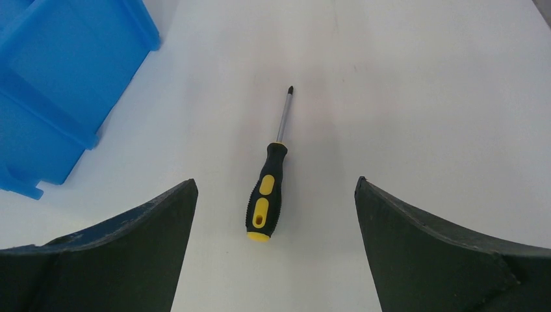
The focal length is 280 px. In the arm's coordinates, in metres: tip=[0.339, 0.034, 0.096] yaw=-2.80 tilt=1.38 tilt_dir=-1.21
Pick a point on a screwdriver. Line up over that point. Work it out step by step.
Screwdriver: pixel (264, 201)
Where the gripper would land: (287, 227)
Gap right in the picture ≈ -0.015 m
Gap up in the picture ≈ 0.014 m
Picture right, in the arm's axes = (cos(yaw), sin(yaw)) = (cos(-2.80), sin(-2.80)) = (-0.942, -0.335)
Picture up, in the arm's axes = (-sin(yaw), cos(yaw)) = (0.335, -0.942)
Move = gap right · picture right + gap up · picture up = -0.015 · (-0.942, -0.335) + 0.014 · (0.335, -0.942) = (0.019, -0.008) m
Goal = tip + move = (0.339, 0.034) + (0.019, -0.008) = (0.358, 0.026) m
Length of the move = √(0.019² + (-0.008)²) = 0.021 m
Lined up to begin with (within 0.02 m)? 0.021 ≥ 0.02, so no
